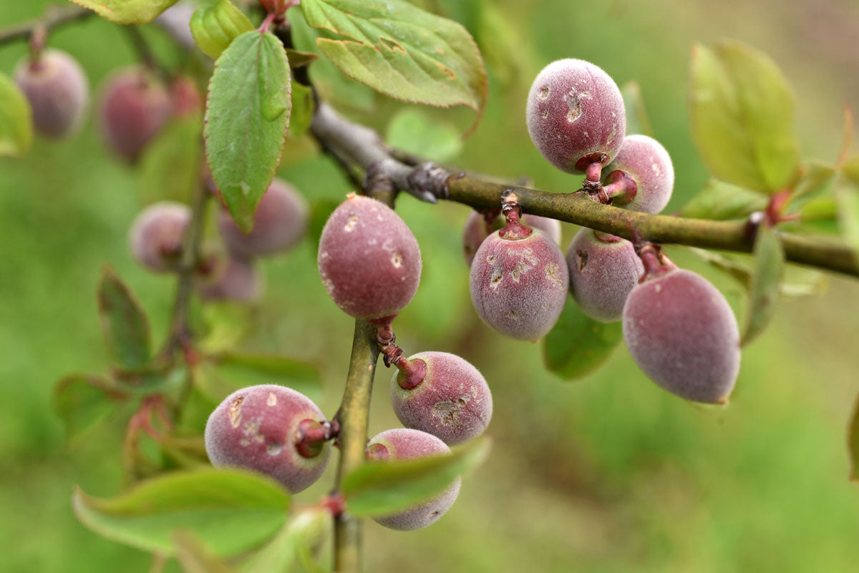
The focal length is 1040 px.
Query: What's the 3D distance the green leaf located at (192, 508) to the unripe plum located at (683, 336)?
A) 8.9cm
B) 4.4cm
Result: A)
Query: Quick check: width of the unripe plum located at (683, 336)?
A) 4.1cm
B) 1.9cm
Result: B)
